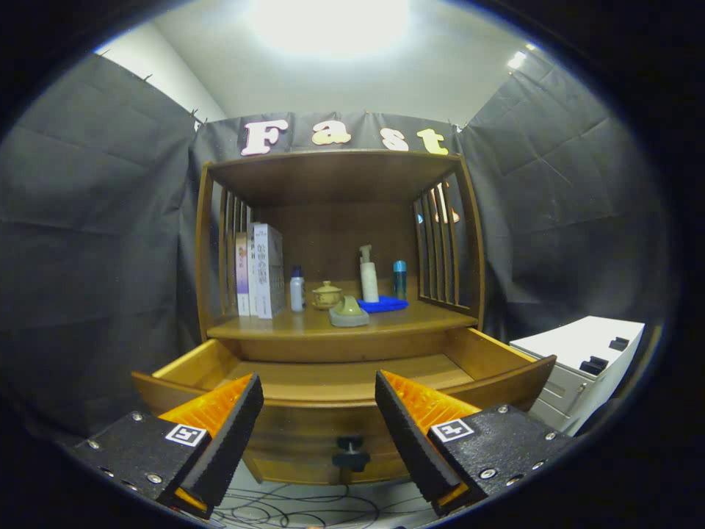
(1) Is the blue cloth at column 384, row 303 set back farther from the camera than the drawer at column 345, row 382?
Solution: yes
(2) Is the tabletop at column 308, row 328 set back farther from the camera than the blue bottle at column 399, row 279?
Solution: no
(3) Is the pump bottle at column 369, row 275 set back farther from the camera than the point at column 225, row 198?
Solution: yes
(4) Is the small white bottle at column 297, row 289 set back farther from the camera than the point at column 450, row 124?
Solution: no
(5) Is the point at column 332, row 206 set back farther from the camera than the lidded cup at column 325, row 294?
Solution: yes
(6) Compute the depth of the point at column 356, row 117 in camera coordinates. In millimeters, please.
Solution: 1239
